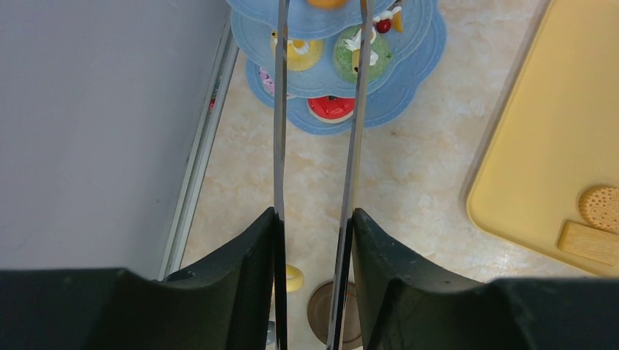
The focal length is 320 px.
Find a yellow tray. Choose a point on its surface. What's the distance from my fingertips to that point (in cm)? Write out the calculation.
Where the fingertips would meet: pixel (314, 216), depth ≈ 14.9 cm
Yellow tray: pixel (553, 147), depth ≈ 36.7 cm
Forward = object depth − fingertip depth = 36.7 − 14.9 = 21.8 cm
Right of the fingertips ≈ 28.1 cm
Down from the fingertips ≈ -5.2 cm
Total distance = √(forward² + right² + down²) = √(21.8² + 28.1² + (-5.2)²) = 35.9 cm
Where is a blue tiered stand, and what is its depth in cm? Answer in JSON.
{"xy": [314, 23], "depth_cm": 21.7}
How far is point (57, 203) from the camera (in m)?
0.318
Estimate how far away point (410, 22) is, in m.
0.296
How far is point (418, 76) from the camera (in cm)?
38.4
